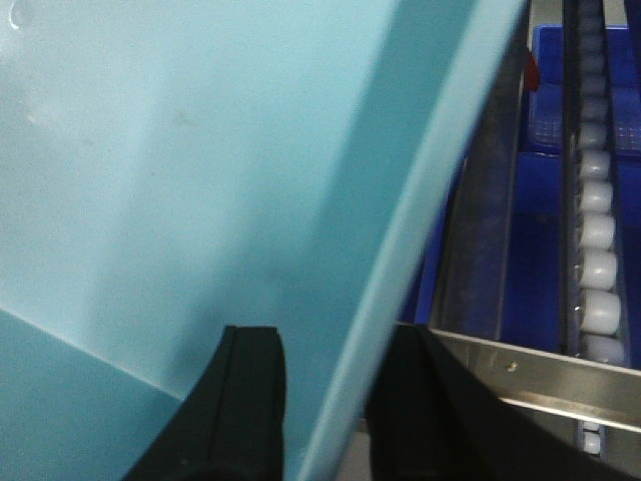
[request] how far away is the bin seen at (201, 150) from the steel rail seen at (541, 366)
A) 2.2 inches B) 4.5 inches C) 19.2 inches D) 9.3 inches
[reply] D
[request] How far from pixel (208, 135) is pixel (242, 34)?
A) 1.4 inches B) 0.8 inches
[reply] A
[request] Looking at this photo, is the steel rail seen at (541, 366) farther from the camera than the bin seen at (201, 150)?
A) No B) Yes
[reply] B
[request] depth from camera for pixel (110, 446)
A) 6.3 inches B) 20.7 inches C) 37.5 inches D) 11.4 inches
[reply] A
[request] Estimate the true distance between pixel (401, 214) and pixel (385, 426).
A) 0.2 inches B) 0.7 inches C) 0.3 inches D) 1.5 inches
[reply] D
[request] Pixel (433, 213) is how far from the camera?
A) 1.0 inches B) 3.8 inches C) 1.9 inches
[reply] B
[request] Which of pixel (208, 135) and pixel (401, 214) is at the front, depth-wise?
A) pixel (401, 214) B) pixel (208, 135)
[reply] A
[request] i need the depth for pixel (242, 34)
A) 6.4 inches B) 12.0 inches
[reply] A
